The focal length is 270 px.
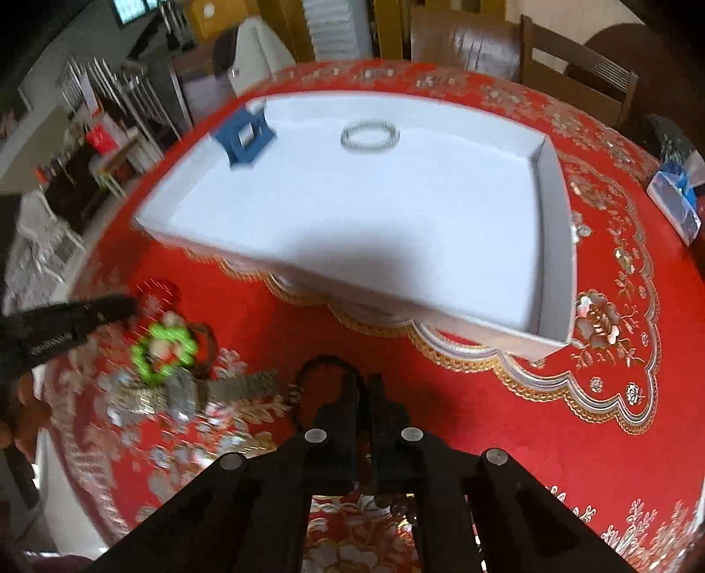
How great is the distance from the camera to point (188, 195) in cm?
22.9

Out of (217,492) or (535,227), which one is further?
(535,227)

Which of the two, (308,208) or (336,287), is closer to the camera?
(336,287)

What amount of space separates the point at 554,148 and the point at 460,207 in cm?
19.4

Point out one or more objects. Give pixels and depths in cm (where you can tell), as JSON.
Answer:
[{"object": "metal watch", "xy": [206, 389], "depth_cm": 14.5}, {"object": "blue tissue pack", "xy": [677, 203]}, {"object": "white tray", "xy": [555, 229], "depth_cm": 14.2}, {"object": "blue stand", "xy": [245, 134], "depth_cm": 22.7}, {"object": "green bead bracelet", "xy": [165, 347]}, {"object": "red bead bracelet", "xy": [154, 289]}]

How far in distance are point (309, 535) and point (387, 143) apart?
29.6 cm

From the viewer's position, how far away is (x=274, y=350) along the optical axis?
5.99 inches

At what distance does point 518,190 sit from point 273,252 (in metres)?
0.199

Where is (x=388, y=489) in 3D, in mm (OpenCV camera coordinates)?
(10, 50, 66)

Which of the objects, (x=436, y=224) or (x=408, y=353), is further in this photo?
(x=436, y=224)

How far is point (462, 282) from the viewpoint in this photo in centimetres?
15.2

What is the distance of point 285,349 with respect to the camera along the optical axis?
152 millimetres

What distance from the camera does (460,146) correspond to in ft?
0.671

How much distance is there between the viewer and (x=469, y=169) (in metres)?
0.190

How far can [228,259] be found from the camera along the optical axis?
178 mm

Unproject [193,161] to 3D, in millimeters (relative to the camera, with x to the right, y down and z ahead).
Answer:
(-173, -162, 219)

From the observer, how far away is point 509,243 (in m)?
0.159

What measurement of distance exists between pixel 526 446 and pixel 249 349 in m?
0.170
